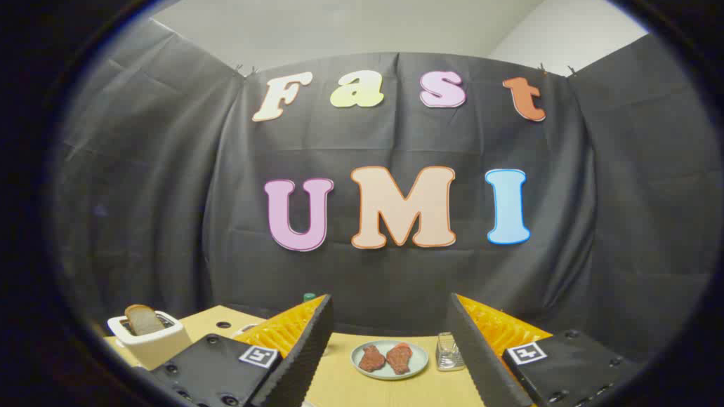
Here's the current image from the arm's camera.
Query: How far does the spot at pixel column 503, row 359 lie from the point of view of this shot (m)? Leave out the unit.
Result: 0.054
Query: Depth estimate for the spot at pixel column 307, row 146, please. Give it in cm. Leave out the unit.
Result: 83.1
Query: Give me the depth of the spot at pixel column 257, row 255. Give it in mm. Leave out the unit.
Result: 837
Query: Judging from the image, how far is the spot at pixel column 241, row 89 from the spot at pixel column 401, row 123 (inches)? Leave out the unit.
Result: 37.0
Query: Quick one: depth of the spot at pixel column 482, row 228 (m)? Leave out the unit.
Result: 0.660
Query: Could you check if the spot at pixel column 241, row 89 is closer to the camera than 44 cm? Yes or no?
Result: No
